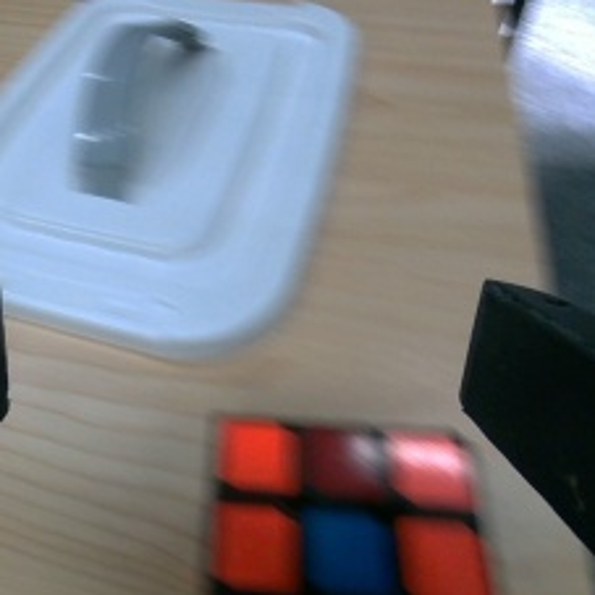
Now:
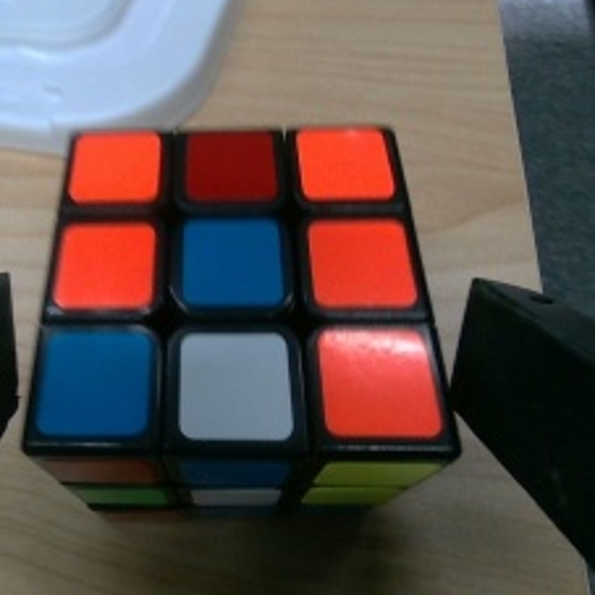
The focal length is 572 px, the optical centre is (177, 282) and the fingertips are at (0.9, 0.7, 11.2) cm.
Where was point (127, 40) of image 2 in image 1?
[222, 257]
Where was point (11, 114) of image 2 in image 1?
[128, 321]
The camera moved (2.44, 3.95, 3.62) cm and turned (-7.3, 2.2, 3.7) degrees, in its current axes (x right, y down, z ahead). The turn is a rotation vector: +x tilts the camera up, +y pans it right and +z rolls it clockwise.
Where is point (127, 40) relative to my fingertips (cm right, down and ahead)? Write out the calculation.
Match in image 1: (222, 257)
Lens distortion: small
With the camera's turn undone = (222, 257) rotated by (7.3, -2.2, -3.7) degrees = (196, 181)
Shift in y = 181 - 40 = 141 px
Pixels from centre = 181 - 282 = -101 px
Depth = (focal length * move down - pixels from centre * move ahead) / shift = (572 * 3.95 - (-101) * 3.62) / 141 = (2259.4 - (-365.62)) / 141 = 2625.02 / 141 = 18.6 cm
Right of the camera = (x - centre x) * depth / focal length = (127 - 177) * 18.6 / 572 = -1.6 cm
Down from the camera = (y - centre y) * depth / focal length = (40 - 282) * 18.6 / 572 = -7.9 cm
From the fingertips = (right, down, depth) - fingertips = (-1.6, -7.9, 18.6) - (0.9, 0.7, 11.2) = (-2.5, -8.6, 7.4) cm
Between the fingers? no
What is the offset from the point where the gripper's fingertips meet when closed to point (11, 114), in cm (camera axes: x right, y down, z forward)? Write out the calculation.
Match in image 1: (128, 321)
Lens distortion: small
With the camera's turn undone = (128, 321) rotated by (7.3, -2.2, -3.7) degrees = (106, 252)
Shift in y = 252 - 114 = 138 px
Pixels from centre = 252 - 282 = -30 px
Depth = (focal length * move down - pixels from centre * move ahead) / shift = (572 * 3.95 - (-30) * 3.62) / 138 = (2259.4 - (-108.6)) / 138 = 2368 / 138 = 17.2 cm
Right of the camera = (x - centre x) * depth / focal length = (11 - 177) * 17.2 / 572 = -5.0 cm
Down from the camera = (y - centre y) * depth / focal length = (114 - 282) * 17.2 / 572 = -5.1 cm
From the fingertips = (right, down, depth) - fingertips = (-5.0, -5.1, 17.2) - (0.9, 0.7, 11.2) = (-5.9, -5.8, 6.0) cm
Between the fingers? no
